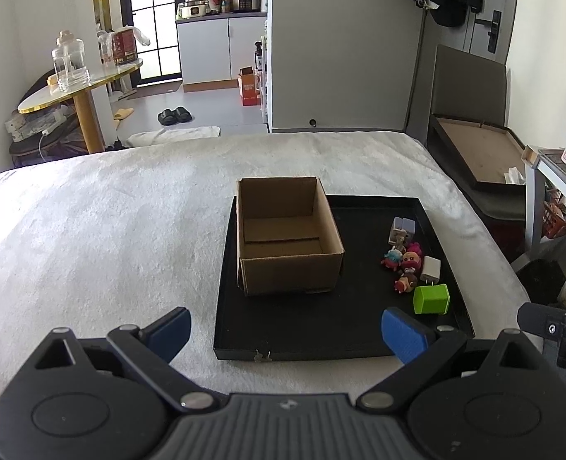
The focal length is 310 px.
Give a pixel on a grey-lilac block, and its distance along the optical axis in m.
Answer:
[402,227], 0.563 m

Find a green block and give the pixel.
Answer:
(431, 299)

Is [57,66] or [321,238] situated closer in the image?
[321,238]

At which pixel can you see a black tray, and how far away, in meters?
[333, 333], 0.447 meters

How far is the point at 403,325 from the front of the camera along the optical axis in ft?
0.36

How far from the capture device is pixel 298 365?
409 mm

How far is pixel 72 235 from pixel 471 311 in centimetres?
85.9

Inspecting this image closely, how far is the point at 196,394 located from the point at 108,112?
219.7 cm

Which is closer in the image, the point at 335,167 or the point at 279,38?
the point at 335,167

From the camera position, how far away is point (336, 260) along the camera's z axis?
17.33 inches

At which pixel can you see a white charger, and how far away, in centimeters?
(430,269), 51.8 centimeters

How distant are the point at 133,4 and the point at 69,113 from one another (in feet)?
6.62

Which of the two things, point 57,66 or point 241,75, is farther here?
point 241,75

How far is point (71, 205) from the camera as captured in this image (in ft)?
2.28

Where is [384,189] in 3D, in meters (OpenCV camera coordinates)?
(0.252, -0.102, 0.737)

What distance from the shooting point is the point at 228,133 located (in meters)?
2.02

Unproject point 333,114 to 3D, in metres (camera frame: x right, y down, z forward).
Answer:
(0.323, -0.745, 1.863)

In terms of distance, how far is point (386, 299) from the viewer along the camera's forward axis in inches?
19.41

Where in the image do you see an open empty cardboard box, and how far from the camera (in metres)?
[287,237], 0.584 metres

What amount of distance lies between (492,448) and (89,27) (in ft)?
7.25

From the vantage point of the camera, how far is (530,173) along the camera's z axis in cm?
50.7

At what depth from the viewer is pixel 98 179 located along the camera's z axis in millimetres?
784

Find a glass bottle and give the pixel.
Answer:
(68, 61)
